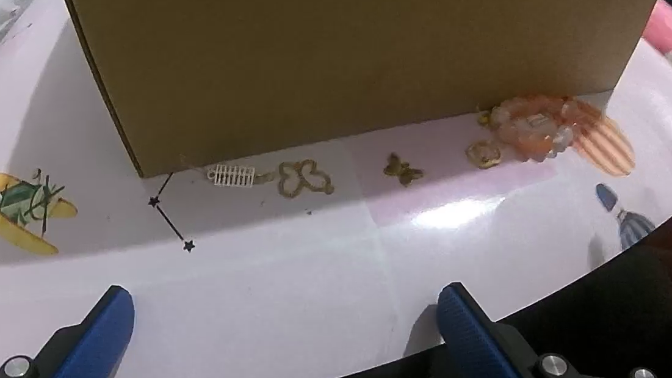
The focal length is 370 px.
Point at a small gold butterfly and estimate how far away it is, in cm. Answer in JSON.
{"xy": [401, 169], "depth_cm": 15.5}
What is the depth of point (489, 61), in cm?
14.3
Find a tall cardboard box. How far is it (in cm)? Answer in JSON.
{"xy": [345, 10], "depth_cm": 10.9}
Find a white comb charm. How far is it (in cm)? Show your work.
Pixel: (231, 176)
Edge pixels: (205, 173), (255, 177)
Span in pixels = √((255 − 205)² + (177 − 173)²) = 50 px
Actual span ≈ 2.1 cm
Depth = focal length × actual span ÷ span in pixels = 370 × 2.1 ÷ 50 = 15.5 cm
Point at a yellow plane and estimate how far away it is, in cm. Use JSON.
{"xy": [16, 214], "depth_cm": 14.1}
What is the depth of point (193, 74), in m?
0.116
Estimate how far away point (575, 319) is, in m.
0.108
